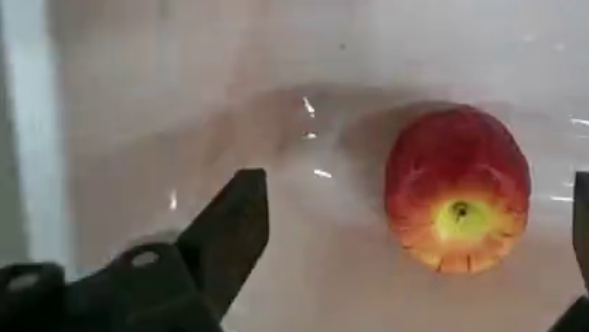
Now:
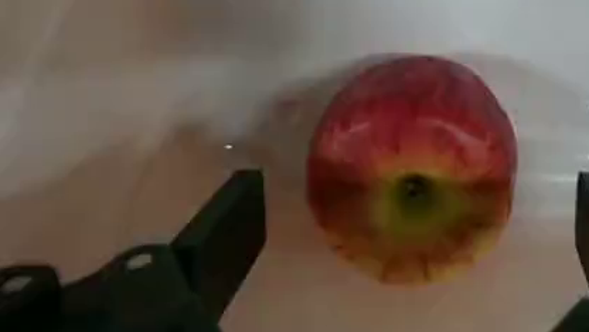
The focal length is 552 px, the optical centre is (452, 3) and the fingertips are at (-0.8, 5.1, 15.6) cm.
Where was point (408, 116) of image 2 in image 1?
[463, 161]
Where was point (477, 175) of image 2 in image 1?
[508, 202]
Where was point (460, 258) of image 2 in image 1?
[493, 257]
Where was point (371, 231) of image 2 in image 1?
[432, 238]
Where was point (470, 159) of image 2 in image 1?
[504, 192]
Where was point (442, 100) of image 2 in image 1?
[485, 150]
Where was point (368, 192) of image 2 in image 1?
[432, 211]
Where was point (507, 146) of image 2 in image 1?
[526, 180]
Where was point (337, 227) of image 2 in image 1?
[407, 234]
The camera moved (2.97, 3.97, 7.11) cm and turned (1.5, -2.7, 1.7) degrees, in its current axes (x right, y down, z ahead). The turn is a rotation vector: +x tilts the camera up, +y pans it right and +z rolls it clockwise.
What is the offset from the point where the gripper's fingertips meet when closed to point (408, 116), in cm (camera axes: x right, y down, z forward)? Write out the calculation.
Same point in image 1: (463, 161)
Lens distortion: small
With the camera's turn undone = (463, 161) rotated by (-1.5, 2.7, -1.7) degrees = (494, 176)
Disparity in x = 494 - 408 = 86 px
Pixels from centre = 494 - 452 = 42 px
Depth = (focal length * move right - pixels from centre * move ahead) / disparity = (552 * 2.97 - 42 * 7.11) / 86 = (1639.44 - 298.62) / 86 = 1340.82 / 86 = 15.6 cm
Right of the camera = (x - centre x) * depth / focal length = (408 - 452) * 15.6 / 552 = -1.2 cm
Down from the camera = (y - centre y) * depth / focal length = (116 - 3) * 15.6 / 552 = 3.2 cm
From the fingertips = (right, down, depth) - fingertips = (-1.2, 3.2, 15.6) - (-0.8, 5.1, 15.6) = (-0.4, -1.9, 0.0) cm
Between the fingers? no
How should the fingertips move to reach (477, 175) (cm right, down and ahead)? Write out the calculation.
Same point in image 1: (508, 202)
Lens distortion: small
With the camera's turn undone = (508, 202) rotated by (-1.5, 2.7, -1.7) degrees = (541, 218)
Disparity in x = 541 - 477 = 64 px
Pixels from centre = 541 - 452 = 89 px
Depth = (focal length * move right - pixels from centre * move ahead) / disparity = (552 * 2.97 - 89 * 7.11) / 64 = (1639.44 - 632.79) / 64 = 1006.65 / 64 = 15.7 cm
Right of the camera = (x - centre x) * depth / focal length = (477 - 452) * 15.7 / 552 = 0.7 cm
Down from the camera = (y - centre y) * depth / focal length = (175 - 3) * 15.7 / 552 = 4.9 cm
From the fingertips = (right, down, depth) - fingertips = (0.7, 4.9, 15.7) - (-0.8, 5.1, 15.6) = (1.5, -0.2, 0.1) cm
Between the fingers? yes
